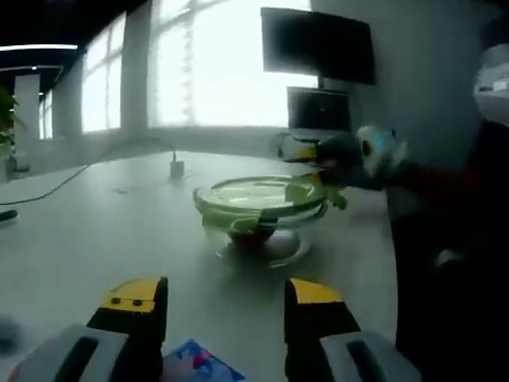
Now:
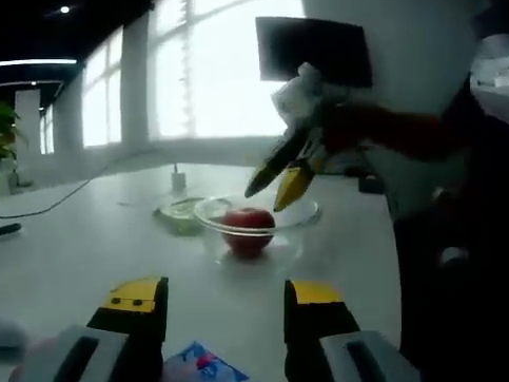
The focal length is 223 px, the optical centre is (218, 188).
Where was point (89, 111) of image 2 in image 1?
[88, 97]
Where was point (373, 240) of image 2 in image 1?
[372, 238]
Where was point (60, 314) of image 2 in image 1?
[55, 307]
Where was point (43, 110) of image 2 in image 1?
[43, 95]
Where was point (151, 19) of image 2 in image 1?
[154, 6]
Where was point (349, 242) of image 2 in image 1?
[348, 239]
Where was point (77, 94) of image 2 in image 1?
[77, 79]
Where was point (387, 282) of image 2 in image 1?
[385, 283]
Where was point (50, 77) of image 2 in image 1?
[50, 62]
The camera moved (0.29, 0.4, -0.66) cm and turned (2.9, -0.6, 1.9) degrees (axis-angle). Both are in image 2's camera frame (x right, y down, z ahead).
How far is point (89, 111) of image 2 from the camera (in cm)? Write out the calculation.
Match in image 1: (88, 97)
Lens distortion: too large to triangulate
Estimated depth ≈ 340.5 cm
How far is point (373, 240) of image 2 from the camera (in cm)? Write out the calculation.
Match in image 1: (372, 238)
Lens distortion: too large to triangulate
Estimated depth ≈ 29.3 cm
